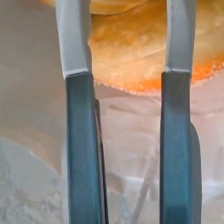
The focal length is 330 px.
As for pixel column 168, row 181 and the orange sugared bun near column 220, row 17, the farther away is the orange sugared bun near column 220, row 17.
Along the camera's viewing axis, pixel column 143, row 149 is 12 in out.
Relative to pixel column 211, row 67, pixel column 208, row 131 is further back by 4 in.
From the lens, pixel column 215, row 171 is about 10 in away.
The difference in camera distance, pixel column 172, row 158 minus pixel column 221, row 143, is -7 in.
